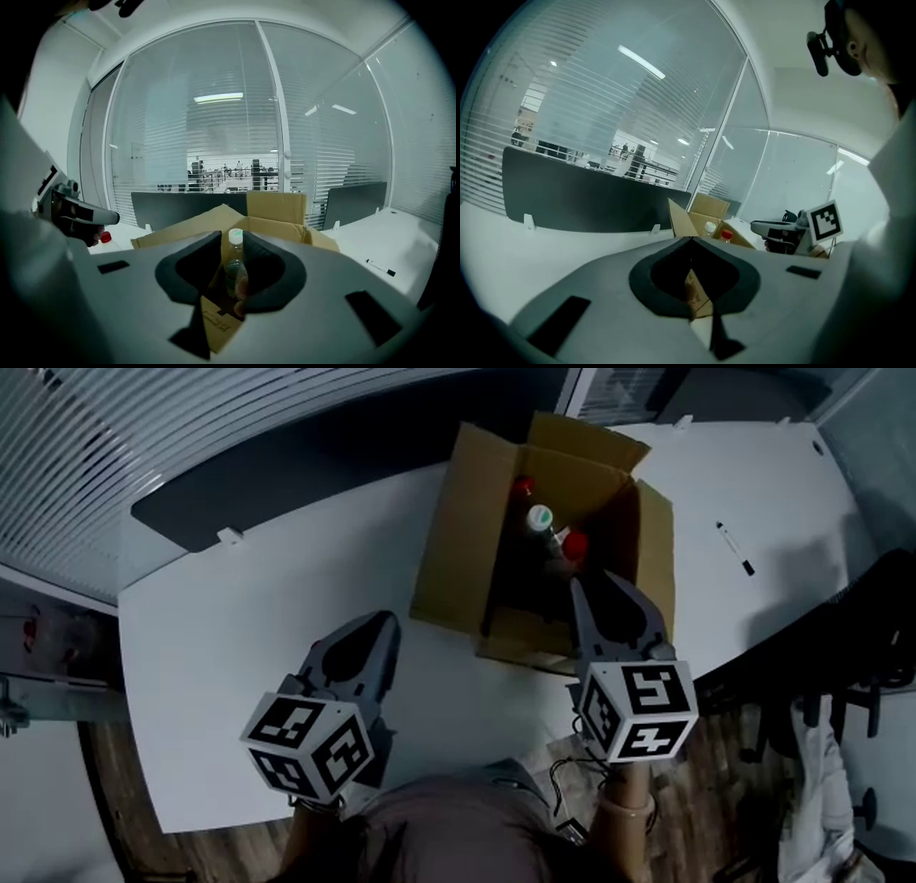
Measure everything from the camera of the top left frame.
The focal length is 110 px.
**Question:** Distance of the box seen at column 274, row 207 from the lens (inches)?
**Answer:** 11.0in.

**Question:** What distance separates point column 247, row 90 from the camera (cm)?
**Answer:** 46.1cm.

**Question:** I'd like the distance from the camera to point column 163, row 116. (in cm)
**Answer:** 52.9cm.

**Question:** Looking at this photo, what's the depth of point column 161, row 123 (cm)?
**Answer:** 53.6cm.

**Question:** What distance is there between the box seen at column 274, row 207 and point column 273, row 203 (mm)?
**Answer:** 11mm.

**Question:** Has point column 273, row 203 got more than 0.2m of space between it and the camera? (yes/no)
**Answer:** Yes.

